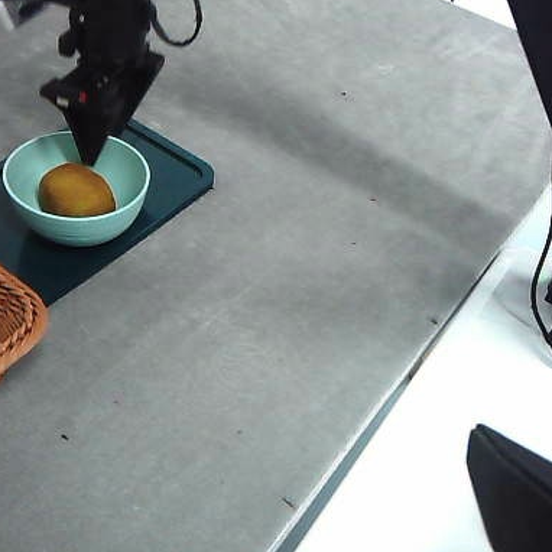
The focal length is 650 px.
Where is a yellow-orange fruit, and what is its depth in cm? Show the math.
Pixel: (77, 190)
Opposite edges: (39, 190), (111, 190)
Span in the image = 111 - 39 = 72 px
True span ≈ 6.1 cm
Depth = focal length · true span / span in the image = 650 · 6.1 / 72 = 55.1 cm
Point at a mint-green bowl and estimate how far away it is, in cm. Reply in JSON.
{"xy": [65, 230], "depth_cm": 53.8}
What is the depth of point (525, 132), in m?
0.790
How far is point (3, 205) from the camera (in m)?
0.600
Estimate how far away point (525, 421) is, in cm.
50.1
